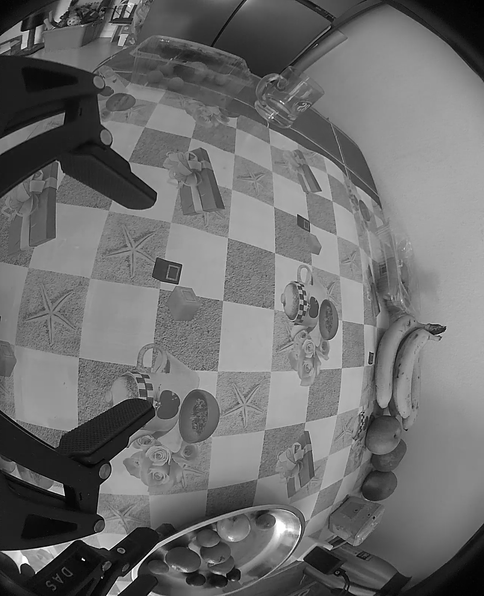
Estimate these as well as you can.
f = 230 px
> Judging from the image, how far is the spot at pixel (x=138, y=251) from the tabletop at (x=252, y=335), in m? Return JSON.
{"answer_m": 0.136}
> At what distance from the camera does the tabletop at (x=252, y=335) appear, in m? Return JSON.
{"answer_m": 0.229}
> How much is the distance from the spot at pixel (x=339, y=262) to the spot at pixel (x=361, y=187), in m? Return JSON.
{"answer_m": 0.285}
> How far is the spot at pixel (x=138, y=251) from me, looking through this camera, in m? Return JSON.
{"answer_m": 0.190}
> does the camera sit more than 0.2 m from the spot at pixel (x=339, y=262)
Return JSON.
{"answer": true}
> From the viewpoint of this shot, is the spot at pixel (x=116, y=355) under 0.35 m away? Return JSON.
{"answer": true}
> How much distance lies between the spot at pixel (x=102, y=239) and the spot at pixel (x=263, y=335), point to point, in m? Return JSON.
{"answer_m": 0.182}
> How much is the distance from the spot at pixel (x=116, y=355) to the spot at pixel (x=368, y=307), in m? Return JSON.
{"answer_m": 0.368}
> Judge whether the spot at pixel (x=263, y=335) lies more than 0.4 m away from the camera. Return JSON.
{"answer": false}
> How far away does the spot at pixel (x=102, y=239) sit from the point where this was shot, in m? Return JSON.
{"answer_m": 0.178}
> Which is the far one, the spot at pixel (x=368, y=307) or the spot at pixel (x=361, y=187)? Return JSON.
{"answer": "spot at pixel (x=361, y=187)"}
